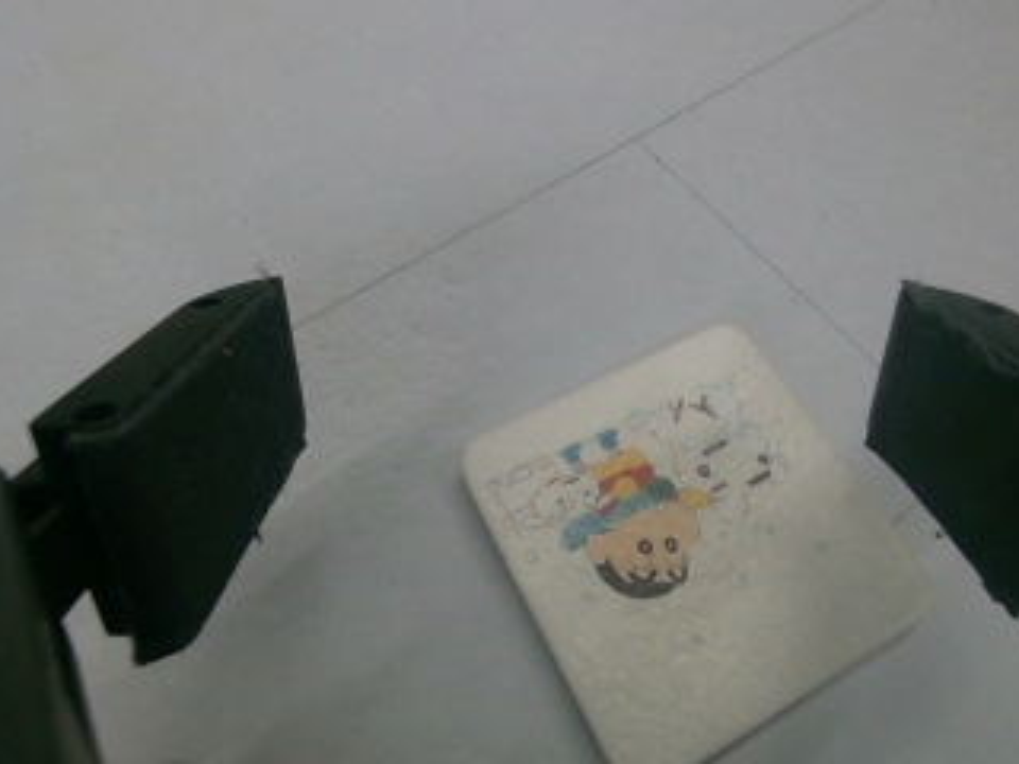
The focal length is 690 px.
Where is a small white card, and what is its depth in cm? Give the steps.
Pixel: (718, 577)
Edges: (614, 373), (786, 707)
Apparent size = √((786 − 614)² + (707 − 373)²) = 376 px
Actual size ≈ 5.9 cm
Distance = focal length × actual size ÷ apparent size = 690 × 5.9 ÷ 376 = 10.8 cm
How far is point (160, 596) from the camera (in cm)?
6.8
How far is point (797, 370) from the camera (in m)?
0.130
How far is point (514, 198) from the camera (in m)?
0.147
